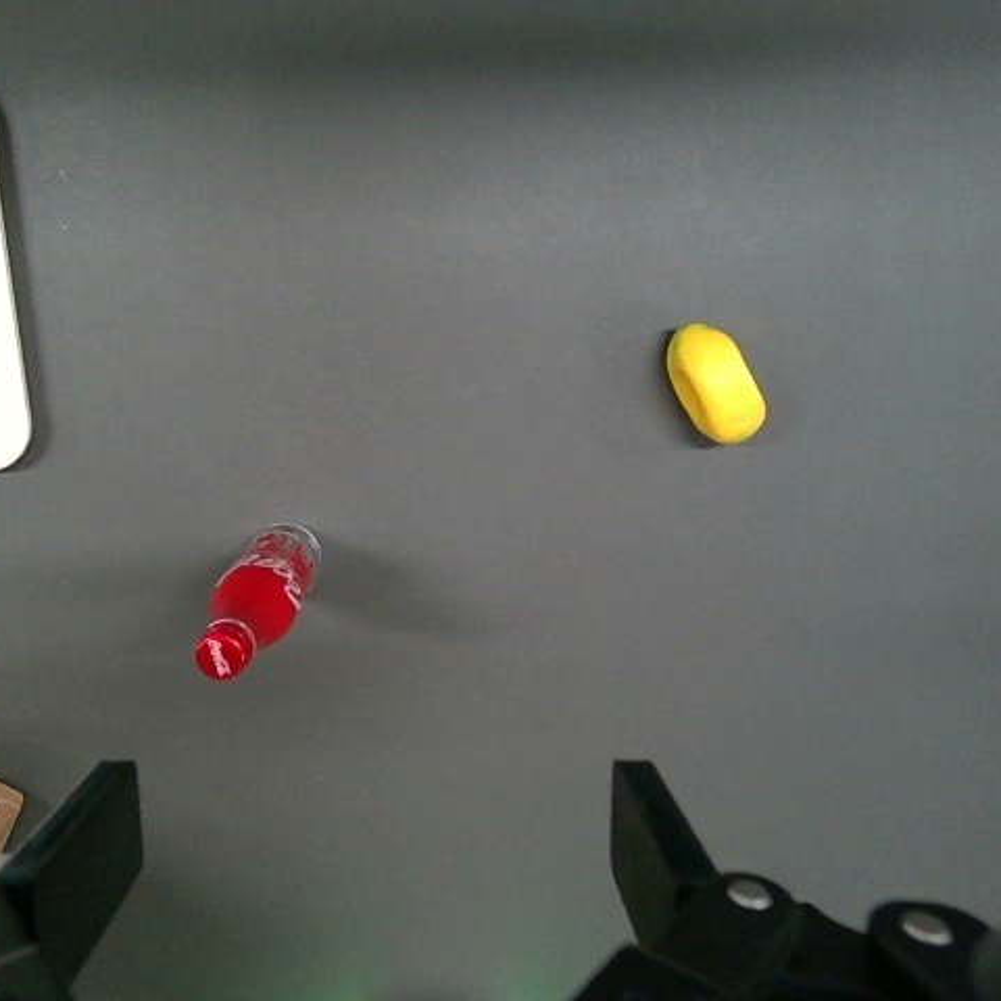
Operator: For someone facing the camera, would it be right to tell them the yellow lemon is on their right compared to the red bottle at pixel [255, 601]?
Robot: no
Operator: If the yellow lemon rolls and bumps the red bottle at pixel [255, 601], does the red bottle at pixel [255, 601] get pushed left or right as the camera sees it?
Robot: left
